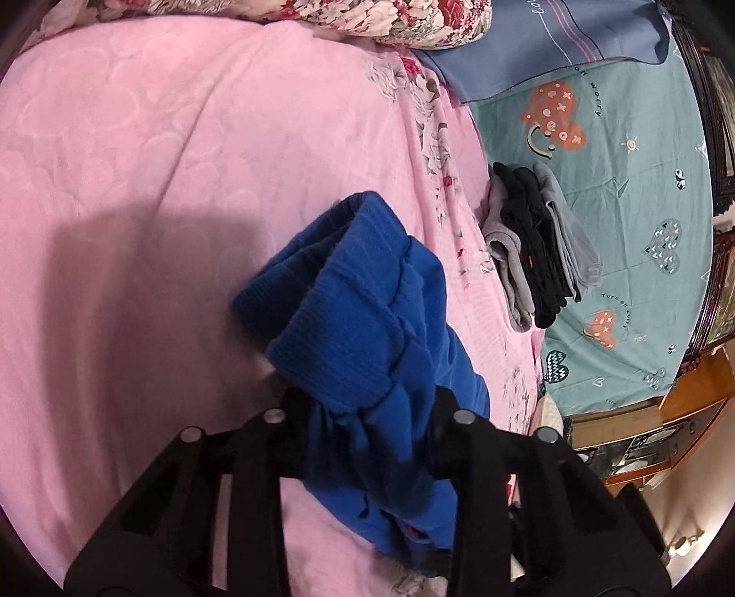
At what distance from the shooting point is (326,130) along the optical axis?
16.5 cm

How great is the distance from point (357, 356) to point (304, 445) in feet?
0.105

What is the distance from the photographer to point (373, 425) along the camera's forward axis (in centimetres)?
8.2

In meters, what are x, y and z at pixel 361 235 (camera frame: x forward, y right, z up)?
(0.108, -0.002, 0.022)

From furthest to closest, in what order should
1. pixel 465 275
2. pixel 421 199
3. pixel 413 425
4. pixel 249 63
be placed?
pixel 465 275
pixel 421 199
pixel 249 63
pixel 413 425

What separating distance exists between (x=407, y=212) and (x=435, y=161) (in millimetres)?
131

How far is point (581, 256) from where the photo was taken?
0.410 m

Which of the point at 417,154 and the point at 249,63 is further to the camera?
the point at 417,154

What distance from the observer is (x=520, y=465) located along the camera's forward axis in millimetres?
62

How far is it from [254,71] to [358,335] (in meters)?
0.157

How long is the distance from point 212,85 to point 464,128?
443mm

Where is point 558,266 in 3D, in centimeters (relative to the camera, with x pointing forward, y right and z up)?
(39.5, 32.1, 4.3)

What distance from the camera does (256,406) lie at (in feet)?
0.336

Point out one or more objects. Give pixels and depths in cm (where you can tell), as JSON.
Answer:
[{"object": "teal patterned sheet", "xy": [633, 193]}, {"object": "floral quilt", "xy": [391, 18]}, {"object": "blue pants", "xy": [367, 321], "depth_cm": 9.1}, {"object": "blue pillow", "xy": [551, 46]}, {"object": "pink blanket", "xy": [161, 183], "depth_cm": 8.0}]

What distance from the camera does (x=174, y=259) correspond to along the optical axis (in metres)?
0.085

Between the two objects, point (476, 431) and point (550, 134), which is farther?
point (550, 134)

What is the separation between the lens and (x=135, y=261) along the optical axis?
0.072 m

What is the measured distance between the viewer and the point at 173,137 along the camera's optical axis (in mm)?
83
